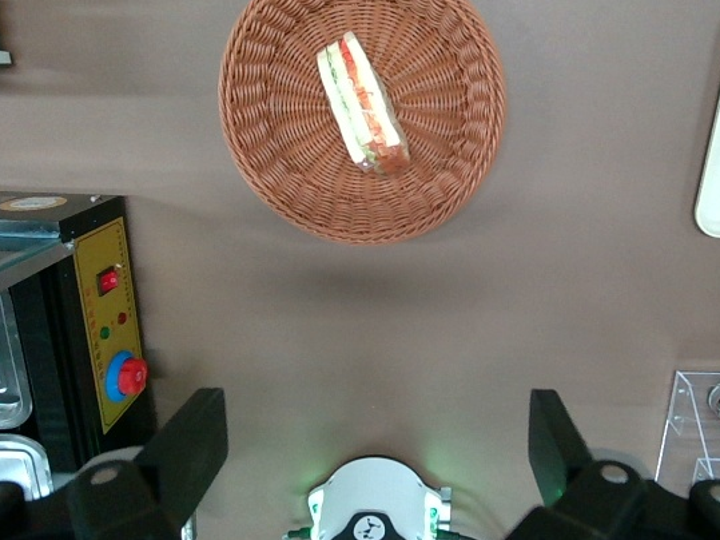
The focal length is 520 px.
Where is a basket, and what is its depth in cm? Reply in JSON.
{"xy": [430, 47], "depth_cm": 54.8}
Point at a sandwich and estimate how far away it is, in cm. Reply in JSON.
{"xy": [373, 137], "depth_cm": 46.8}
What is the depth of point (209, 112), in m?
0.581
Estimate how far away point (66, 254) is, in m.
0.499
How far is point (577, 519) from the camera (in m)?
0.087
